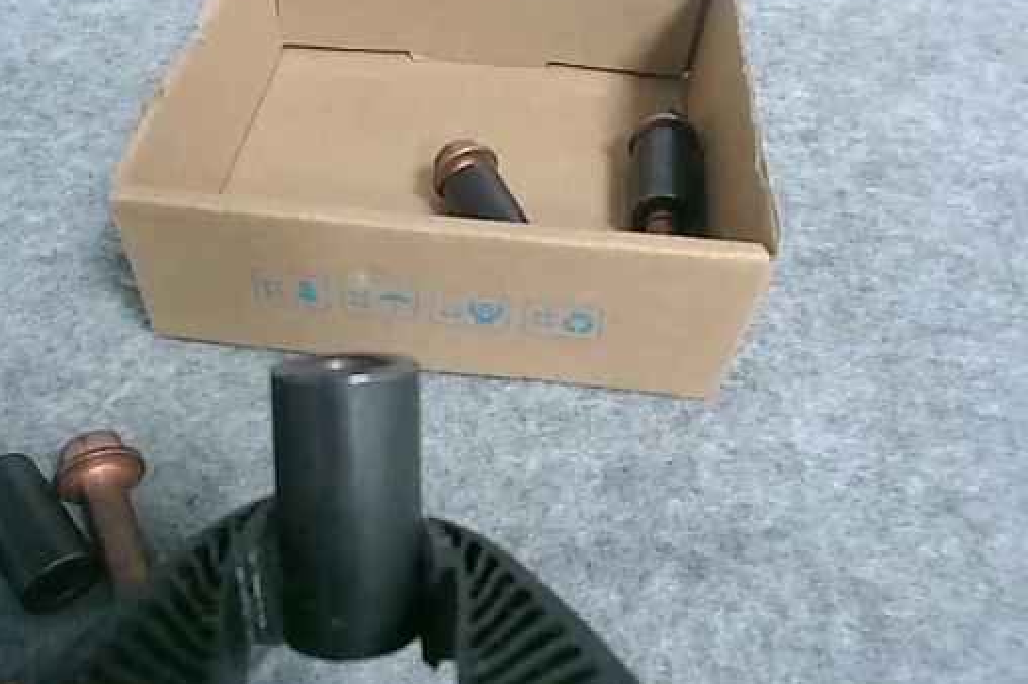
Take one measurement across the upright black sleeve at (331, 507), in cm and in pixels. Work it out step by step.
True size ≈ 1.9 cm
Edges: (276, 509), (422, 505)
Apparent size = sqrt((422 - 276)^2 + (509 - 505)^2) = 146 px
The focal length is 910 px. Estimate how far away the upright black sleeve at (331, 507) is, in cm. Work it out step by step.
Depth = focal length * true size / apparent size = 910 * 1.9 / 146 = 11.8 cm
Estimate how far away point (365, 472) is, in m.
0.12
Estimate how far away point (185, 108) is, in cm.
25.1
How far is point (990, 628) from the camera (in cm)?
19.4
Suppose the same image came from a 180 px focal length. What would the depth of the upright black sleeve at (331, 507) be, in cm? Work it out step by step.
Depth = focal length * true size / apparent size = 180 * 1.9 / 146 = 2.3 cm
